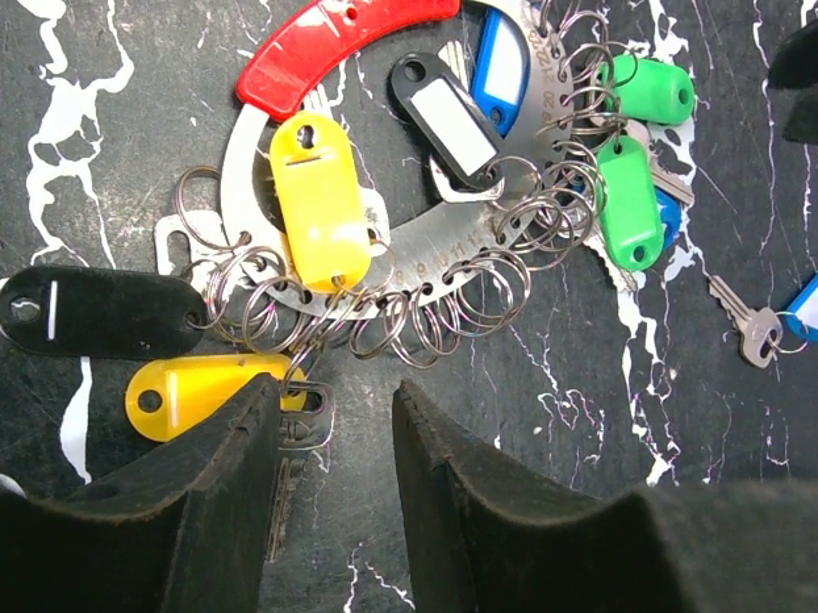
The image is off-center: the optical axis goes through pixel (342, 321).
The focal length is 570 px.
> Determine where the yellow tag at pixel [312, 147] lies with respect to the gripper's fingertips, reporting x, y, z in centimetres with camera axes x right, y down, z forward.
(-0.6, -6.4, 0.3)
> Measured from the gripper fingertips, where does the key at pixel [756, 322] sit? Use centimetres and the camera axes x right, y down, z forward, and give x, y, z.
(18.3, -1.7, 9.6)
